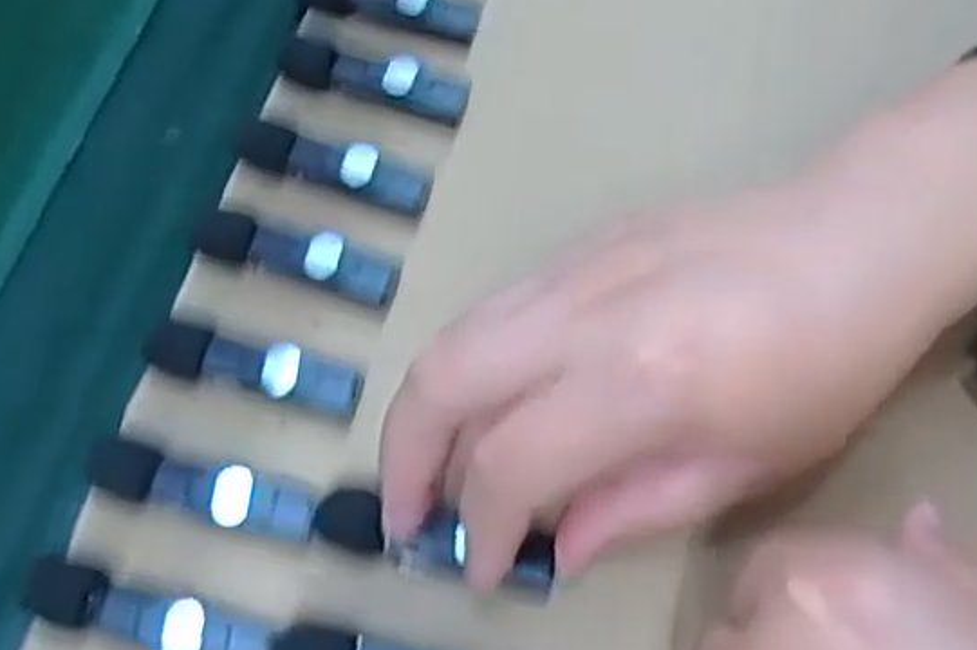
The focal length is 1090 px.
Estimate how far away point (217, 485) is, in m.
0.29
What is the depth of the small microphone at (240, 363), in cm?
31.3
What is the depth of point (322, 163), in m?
0.34
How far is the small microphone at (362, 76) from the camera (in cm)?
35.9
